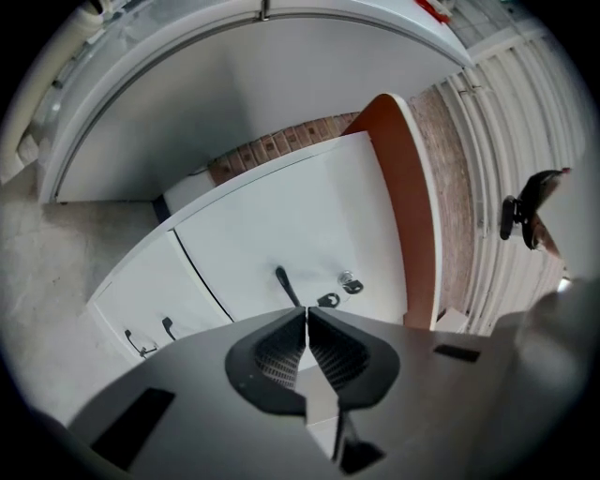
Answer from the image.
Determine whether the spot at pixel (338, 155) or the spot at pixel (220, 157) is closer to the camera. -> spot at pixel (338, 155)
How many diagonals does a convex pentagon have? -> A convex pentagon has five diagonals.
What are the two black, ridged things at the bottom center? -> Gripper fingers
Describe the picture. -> A wide-angle view past a gripper with black fingers shows a white cabinet with dark handles and a reddish-brown side panel, with a large grey-white surface behind it and pale slats on the right.
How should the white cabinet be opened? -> Grip a dark handle and pull gently
